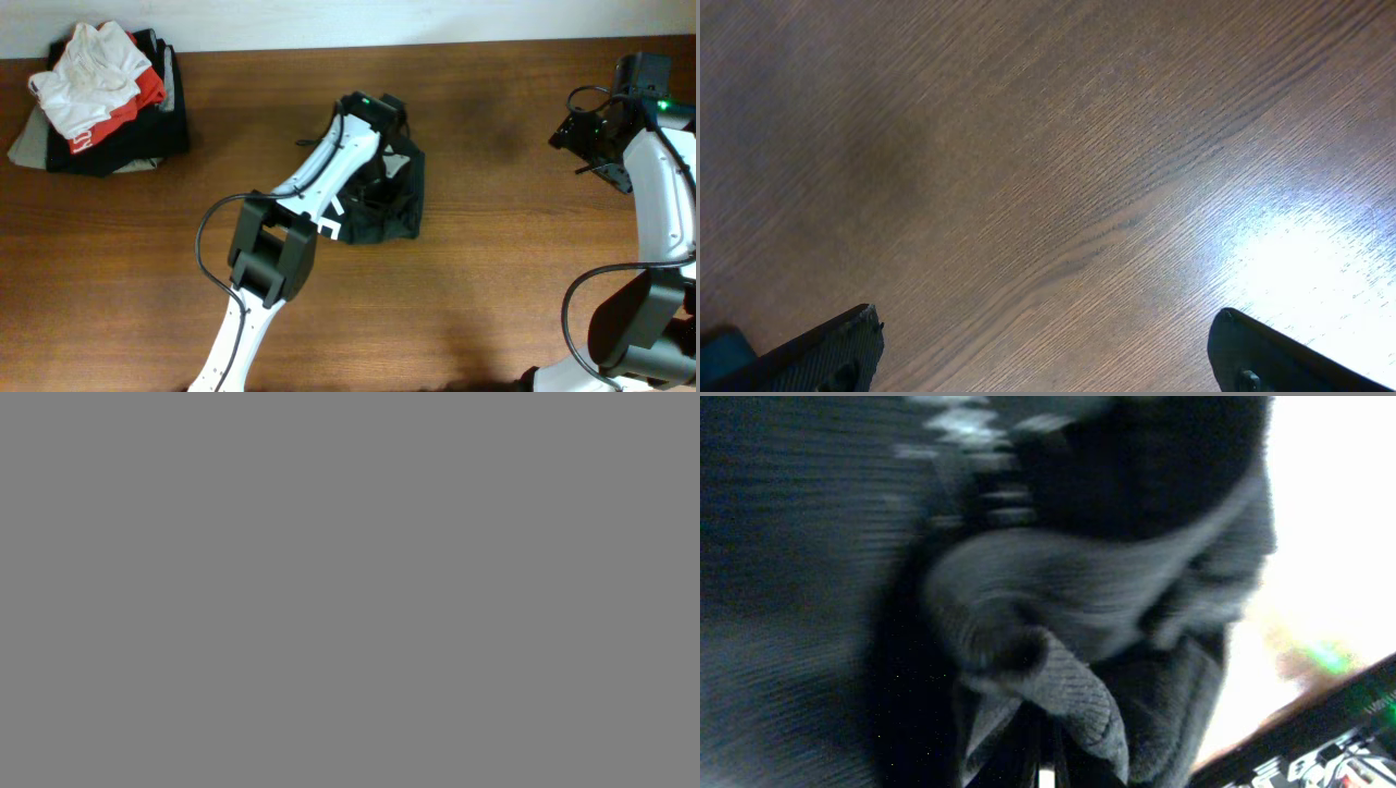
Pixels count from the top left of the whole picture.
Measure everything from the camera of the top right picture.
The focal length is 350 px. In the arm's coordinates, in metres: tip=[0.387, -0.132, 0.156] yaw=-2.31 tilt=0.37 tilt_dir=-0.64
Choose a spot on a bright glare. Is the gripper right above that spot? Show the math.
Bright glare: at (1309, 261)
Spot straight below the gripper: (1055, 229)
Error right in the picture ≈ 0.185 m
Error up in the picture ≈ -0.022 m
Picture right, in the arm's axes = (cos(yaw), sin(yaw)) = (cos(-2.31), sin(-2.31)) = (-0.674, -0.739)
Picture up, in the arm's axes = (-sin(yaw), cos(yaw)) = (0.739, -0.674)
Move = error right × picture right + error up × picture up = 0.185 × (-0.674, -0.739) + (-0.022) × (0.739, -0.674) = (-0.141, -0.122) m
Goal = tip + move = (0.387, -0.132) + (-0.141, -0.122) = (0.246, -0.254) m
Distance to move = √((-0.141)² + (-0.122)²) = 0.186 m
Lined up (within 0.02 m)? 0.186 ≥ 0.02, so no
